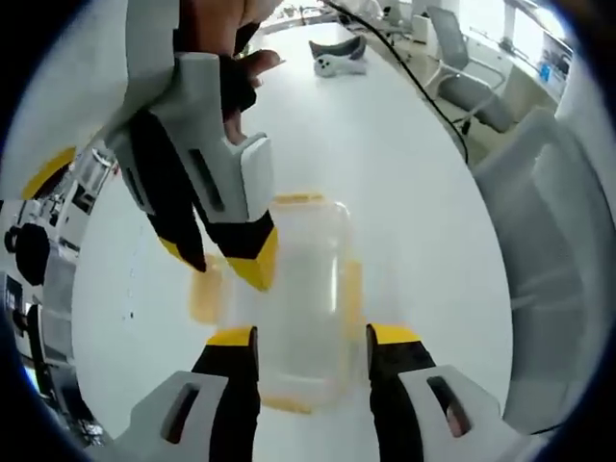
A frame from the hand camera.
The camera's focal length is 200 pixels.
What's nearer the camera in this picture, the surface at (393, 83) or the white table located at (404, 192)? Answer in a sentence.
In the depth comparison of the surface at (393, 83) and the white table located at (404, 192), the closer one is the white table located at (404, 192).
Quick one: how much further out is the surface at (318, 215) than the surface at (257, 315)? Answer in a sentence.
Measured from the camera, the surface at (318, 215) sits behind the surface at (257, 315) by 4.0 centimeters.
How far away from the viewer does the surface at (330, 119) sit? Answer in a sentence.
Along the camera's viewing axis, the surface at (330, 119) is 33.0 centimeters out.
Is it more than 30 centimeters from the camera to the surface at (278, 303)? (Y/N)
N
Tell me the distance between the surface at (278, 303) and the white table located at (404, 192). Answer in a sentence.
The straight-line distance between the surface at (278, 303) and the white table located at (404, 192) is 20.6 centimeters.
